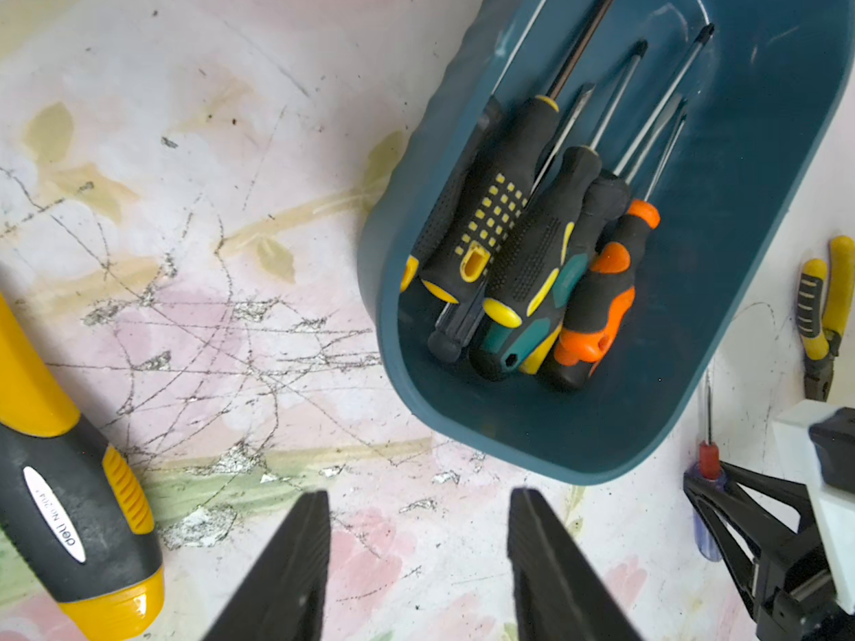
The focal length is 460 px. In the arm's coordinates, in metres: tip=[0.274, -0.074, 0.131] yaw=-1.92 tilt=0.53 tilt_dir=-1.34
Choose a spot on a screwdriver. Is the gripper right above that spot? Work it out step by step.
Screwdriver: pixel (498, 185)
Going straight down, the gripper lands at: (301, 334)
Offset right in the image ≈ 0.078 m
Offset up in the image ≈ 0.058 m
Image right, in the arm's axes = (cos(yaw), sin(yaw)) = (cos(-1.92), sin(-1.92)) = (-0.342, -0.940)
Image up, in the arm's axes = (-sin(yaw), cos(yaw)) = (0.940, -0.342)
Move = offset right × image right + offset up × image up = 0.078 × (-0.342, -0.940) + 0.058 × (0.940, -0.342) = (0.028, -0.093) m
New position = tip + move = (0.274, -0.074) + (0.028, -0.093) = (0.302, -0.167) m
Distance to move = √(0.028² + (-0.093)²) = 0.097 m
Lined up (within 0.02 m)? 0.097 ≥ 0.02, so no
